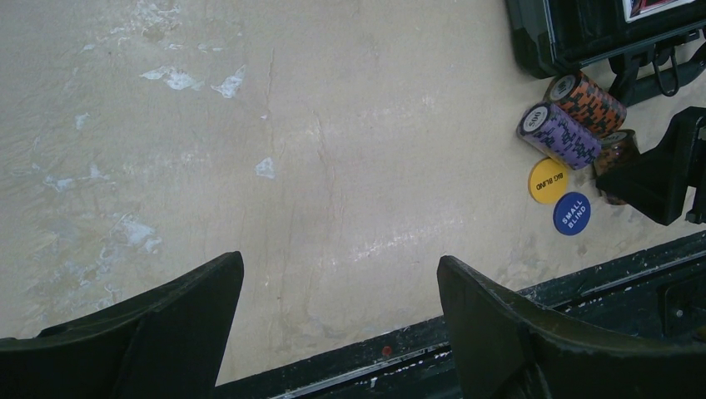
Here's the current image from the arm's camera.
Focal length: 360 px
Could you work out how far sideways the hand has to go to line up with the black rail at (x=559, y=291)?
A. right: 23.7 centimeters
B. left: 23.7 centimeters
A
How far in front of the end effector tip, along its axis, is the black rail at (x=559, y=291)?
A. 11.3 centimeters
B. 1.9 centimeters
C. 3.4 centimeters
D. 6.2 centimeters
A
